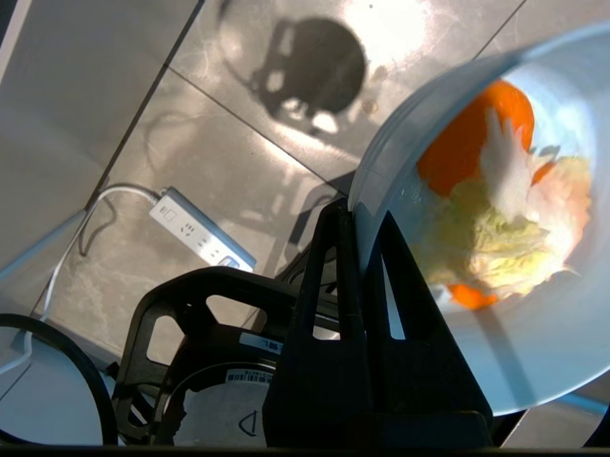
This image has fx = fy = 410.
### the depth at the point at <145, 226>?
(A) 44.9 centimeters
(B) 14.8 centimeters
(C) 25.8 centimeters
(D) 78.1 centimeters
D

### Does the point at <256, 174> or the point at <25, 116> sit farther from the camera?
(A) the point at <25, 116>
(B) the point at <256, 174>
B

### What's the depth of the point at <221, 209> in this frame?
(A) 75.9 centimeters
(B) 37.9 centimeters
A

### For my depth test, please say which of the point at <345, 126> and the point at <574, 139> is the farther object.
(A) the point at <345, 126>
(B) the point at <574, 139>
A

### is the point at <11, 301> further away than 35 centimeters from cam
(A) No
(B) Yes
B

### Between the point at <11, 301> and the point at <221, 209>, how far is it?
(A) 34.4 centimeters
(B) 159.8 centimeters
(C) 74.1 centimeters
(D) 15.9 centimeters
A

### Find the distance between the point at <145, 226> and the point at <256, 174>.
(A) 5.3 centimeters
(B) 11.3 centimeters
(C) 24.0 centimeters
(D) 2.5 centimeters
C

